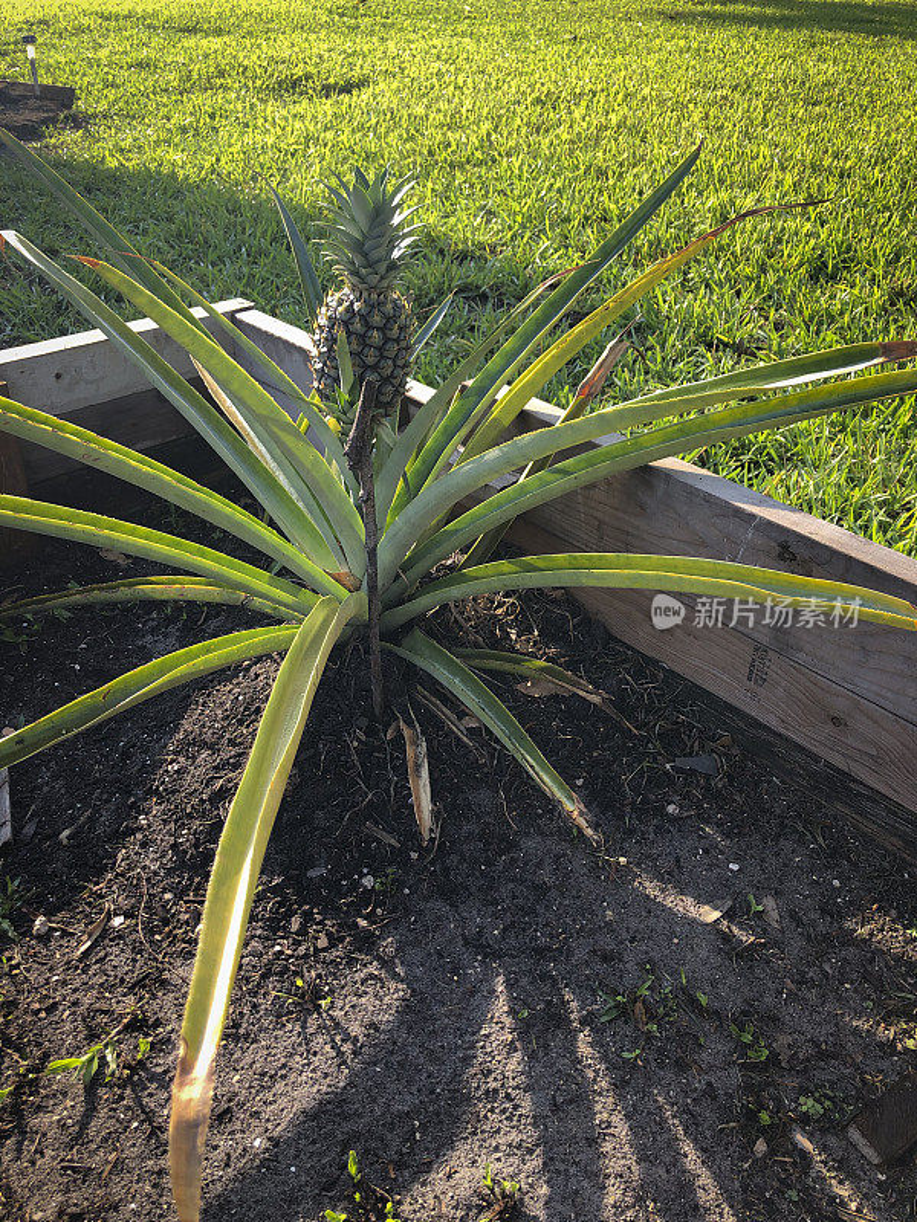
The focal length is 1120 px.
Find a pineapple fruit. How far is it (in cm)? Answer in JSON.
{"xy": [367, 292], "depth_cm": 103.6}
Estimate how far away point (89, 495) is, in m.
1.638
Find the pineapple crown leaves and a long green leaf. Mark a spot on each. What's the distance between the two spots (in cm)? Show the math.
Pineapple crown leaves: at (369, 229), depth: about 103.9 cm
Long green leaf: at (541, 326), depth: about 131.0 cm
Difference in the image plane: about 18.1 cm
Depth difference = 131.0 - 103.9 = 27.1 cm
Total distance = sqrt(difference in the image plane^2 + depth difference^2) = sqrt(18.1^2 + 27.1^2) = 32.6 cm
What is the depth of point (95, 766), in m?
1.346
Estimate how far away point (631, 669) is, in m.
1.422
